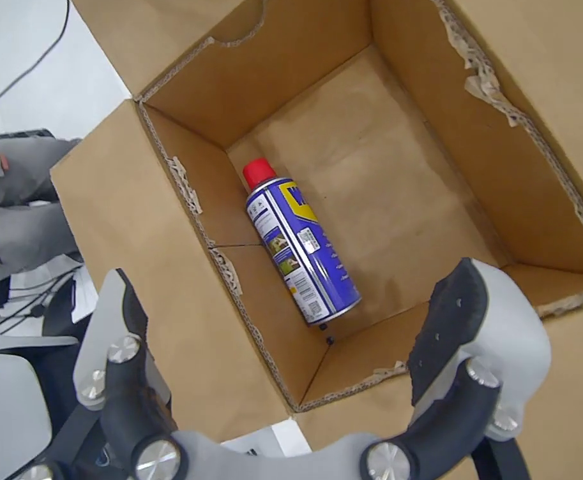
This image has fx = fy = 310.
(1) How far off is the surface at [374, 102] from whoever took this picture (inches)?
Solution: 13.8
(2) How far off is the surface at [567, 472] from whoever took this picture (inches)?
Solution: 6.8
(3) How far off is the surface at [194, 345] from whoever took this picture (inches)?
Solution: 9.6
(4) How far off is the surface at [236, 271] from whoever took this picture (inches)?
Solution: 10.3
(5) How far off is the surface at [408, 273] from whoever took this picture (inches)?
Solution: 13.5
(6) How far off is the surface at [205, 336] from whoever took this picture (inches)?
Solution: 9.5
